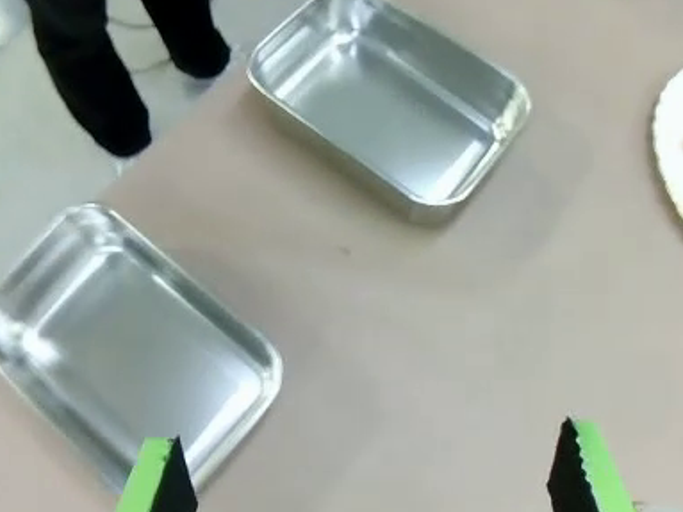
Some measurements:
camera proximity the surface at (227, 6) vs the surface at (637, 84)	surface at (637, 84)
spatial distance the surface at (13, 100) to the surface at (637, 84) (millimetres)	1577
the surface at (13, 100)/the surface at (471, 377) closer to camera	surface at (471, 377)
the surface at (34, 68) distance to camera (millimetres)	1598
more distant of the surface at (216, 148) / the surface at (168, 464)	surface at (216, 148)
